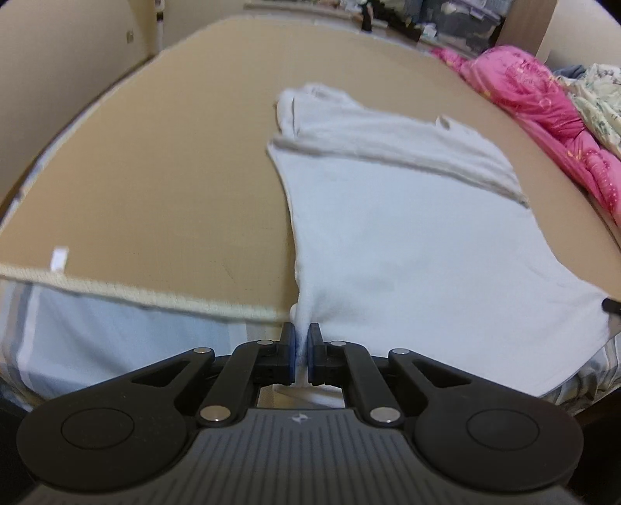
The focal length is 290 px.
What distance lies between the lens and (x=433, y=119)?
2.012 ft

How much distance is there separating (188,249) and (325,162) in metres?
0.223

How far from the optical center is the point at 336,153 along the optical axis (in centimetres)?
40.4

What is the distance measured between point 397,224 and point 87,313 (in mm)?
353

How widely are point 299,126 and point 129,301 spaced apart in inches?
13.81

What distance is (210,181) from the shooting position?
34.6cm

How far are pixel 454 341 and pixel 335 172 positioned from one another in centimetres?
25.9

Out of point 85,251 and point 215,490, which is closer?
point 215,490

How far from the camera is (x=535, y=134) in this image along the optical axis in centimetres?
83.2

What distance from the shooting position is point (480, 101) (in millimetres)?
912

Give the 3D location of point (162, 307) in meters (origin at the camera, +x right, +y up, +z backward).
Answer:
(-0.126, -0.038, -0.240)

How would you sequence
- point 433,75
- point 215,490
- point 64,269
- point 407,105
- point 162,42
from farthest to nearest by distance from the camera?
point 162,42 → point 433,75 → point 407,105 → point 64,269 → point 215,490

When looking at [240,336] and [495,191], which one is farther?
[495,191]

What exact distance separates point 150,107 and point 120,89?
0.569ft

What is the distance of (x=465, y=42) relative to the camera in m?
1.545

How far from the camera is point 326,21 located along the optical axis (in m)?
1.560

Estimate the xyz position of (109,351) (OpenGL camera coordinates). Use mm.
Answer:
(-167, -75, -205)

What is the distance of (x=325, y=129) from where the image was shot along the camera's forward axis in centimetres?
42.8

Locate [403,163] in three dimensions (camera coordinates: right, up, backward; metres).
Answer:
(0.154, 0.156, -0.414)

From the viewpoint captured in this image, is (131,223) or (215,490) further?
(131,223)

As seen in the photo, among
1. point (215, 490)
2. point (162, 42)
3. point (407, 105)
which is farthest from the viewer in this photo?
point (162, 42)

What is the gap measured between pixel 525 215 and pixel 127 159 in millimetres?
687

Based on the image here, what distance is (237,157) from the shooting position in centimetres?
38.2
